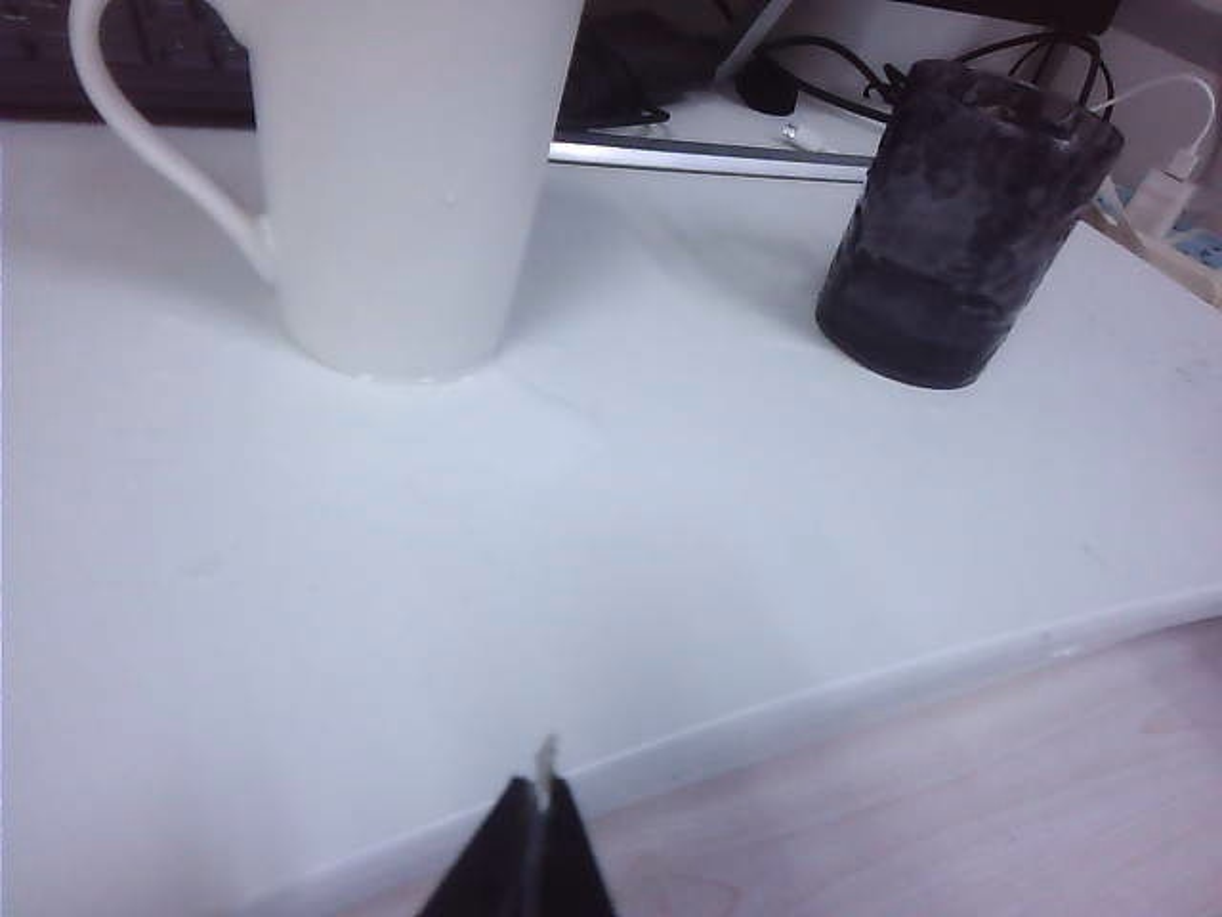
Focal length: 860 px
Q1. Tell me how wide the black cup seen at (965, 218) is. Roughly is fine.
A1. That'd be about 7 cm.

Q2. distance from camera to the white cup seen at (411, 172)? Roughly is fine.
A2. The camera is 22 cm from the white cup seen at (411, 172).

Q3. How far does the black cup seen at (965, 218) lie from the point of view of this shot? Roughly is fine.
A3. 29 cm, roughly.

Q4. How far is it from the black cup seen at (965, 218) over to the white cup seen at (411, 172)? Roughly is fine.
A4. Around 18 cm, point to point.

